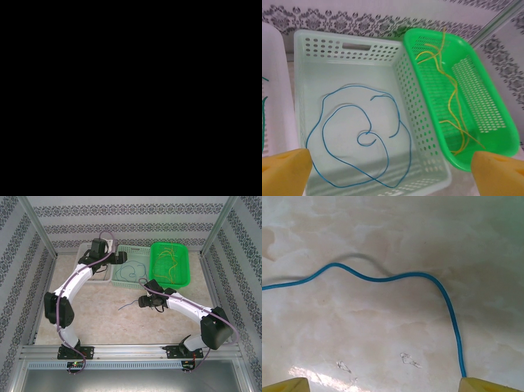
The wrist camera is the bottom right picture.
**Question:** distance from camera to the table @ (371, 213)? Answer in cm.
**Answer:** 17.5 cm

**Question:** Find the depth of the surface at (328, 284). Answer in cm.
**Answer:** 18.0 cm

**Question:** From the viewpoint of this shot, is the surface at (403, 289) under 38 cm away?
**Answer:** Yes

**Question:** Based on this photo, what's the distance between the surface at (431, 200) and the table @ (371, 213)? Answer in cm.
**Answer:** 4.5 cm

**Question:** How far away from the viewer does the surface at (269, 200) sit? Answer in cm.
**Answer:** 18.9 cm

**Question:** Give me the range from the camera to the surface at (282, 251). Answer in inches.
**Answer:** 7.4 in

